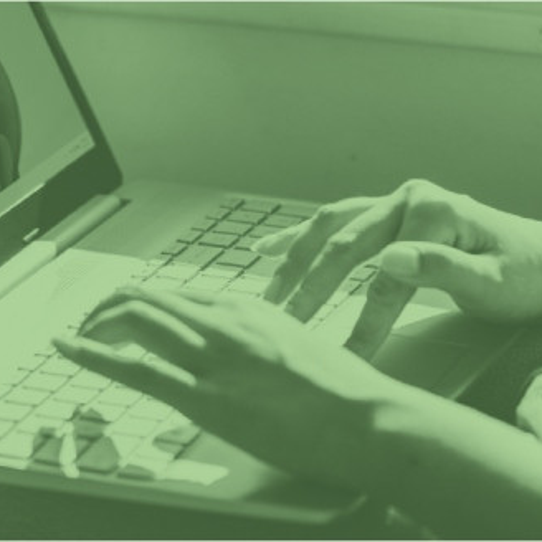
Between the spot at pixel (425, 48) and the laptop keyboard located at (108, 407), the one that lies farther from the camera is the spot at pixel (425, 48).
Between the spot at pixel (281, 156) and the spot at pixel (12, 324), the one that lies farther from the camera is the spot at pixel (281, 156).
The laptop keyboard located at (108, 407) lies at a distance from the spot at pixel (12, 324) of about 0.15 meters.
The spot at pixel (204, 255) appears at a camera distance of 1.58 meters.
